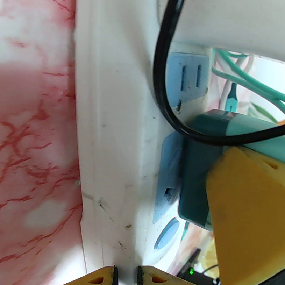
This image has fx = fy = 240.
How far off are the gripper fingertips from the socket near (114, 146)?
1) 5.5 cm
2) 3.2 cm
=> 1) 5.5 cm
Quick check: fingertips to the teal plug near (196, 181), along the approach axis, how far?
=> 0.6 cm
Is the teal plug near (196, 181) to your left, gripper-wise?
1) No
2) Yes
=> 1) No
